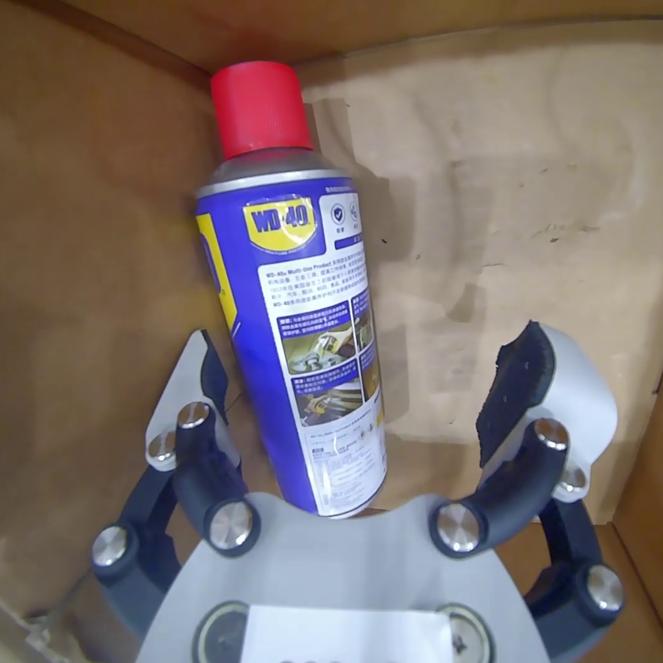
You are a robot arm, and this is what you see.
the blue can grip opening	2.3 inches
physical length of the blue can	7.4 inches
the blue can distance from lens	4.2 inches
